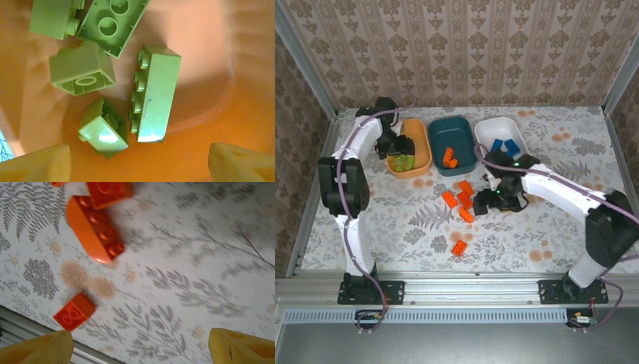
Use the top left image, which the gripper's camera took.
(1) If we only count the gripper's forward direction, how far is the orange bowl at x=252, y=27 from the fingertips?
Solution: ~0.07 m
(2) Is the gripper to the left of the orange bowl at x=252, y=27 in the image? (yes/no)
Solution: yes
